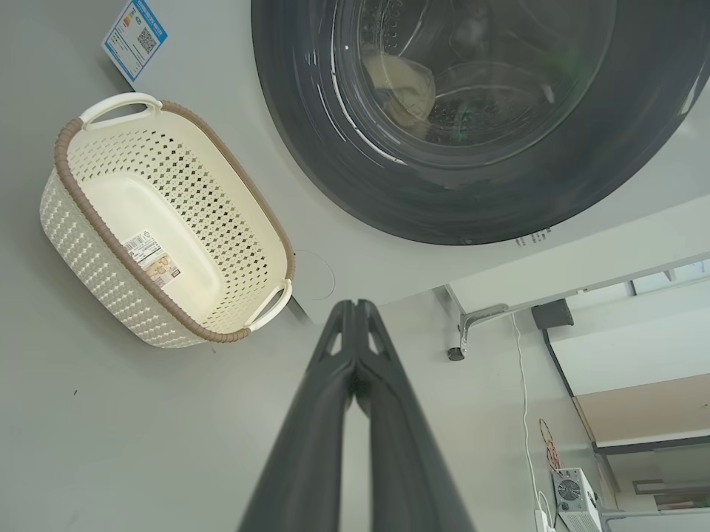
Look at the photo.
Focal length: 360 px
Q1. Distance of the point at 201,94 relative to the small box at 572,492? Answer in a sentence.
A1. The straight-line distance between the small box at 572,492 and the point at 201,94 is 2751mm.

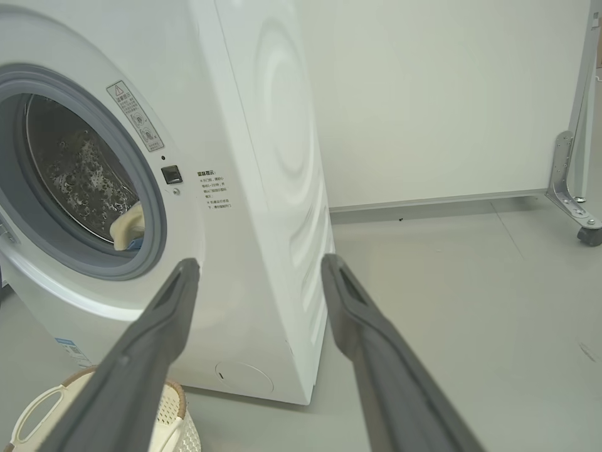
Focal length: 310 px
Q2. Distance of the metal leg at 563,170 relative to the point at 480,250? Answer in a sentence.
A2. The straight-line distance between the point at 480,250 and the metal leg at 563,170 is 331mm.

